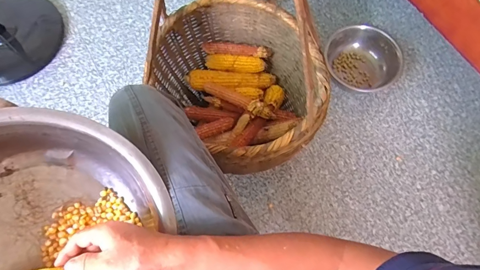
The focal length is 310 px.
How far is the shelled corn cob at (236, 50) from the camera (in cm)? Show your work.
Opposite edges: (201, 46), (271, 51)
Actual size ≈ 19.1 cm
Size in the image = sqrt((271 - 201)^2 + (51 - 46)^2) = 70 px
Depth = focal length * actual size / size in the image = 310 * 19.1 / 70 = 84.6 cm
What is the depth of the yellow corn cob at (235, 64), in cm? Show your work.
Opposite edges: (205, 61), (266, 66)
Actual size ≈ 16.8 cm
Size in the image = sqrt((266 - 205)^2 + (66 - 61)^2) = 61 px
Depth = focal length * actual size / size in the image = 310 * 16.8 / 61 = 85.4 cm
